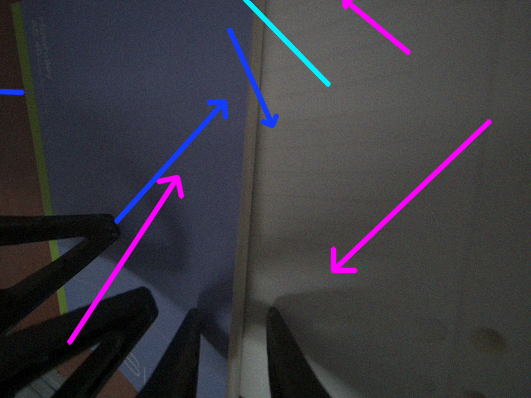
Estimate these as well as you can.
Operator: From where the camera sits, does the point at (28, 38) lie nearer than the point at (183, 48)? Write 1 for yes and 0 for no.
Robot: 0
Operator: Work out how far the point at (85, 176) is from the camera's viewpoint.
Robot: 0.113 m.
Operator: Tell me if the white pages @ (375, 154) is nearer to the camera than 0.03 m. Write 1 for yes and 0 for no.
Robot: 0
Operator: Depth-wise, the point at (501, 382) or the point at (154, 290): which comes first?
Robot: The point at (501, 382).
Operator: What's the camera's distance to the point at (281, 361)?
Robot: 0.069 m.
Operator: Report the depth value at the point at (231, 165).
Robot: 0.082 m.
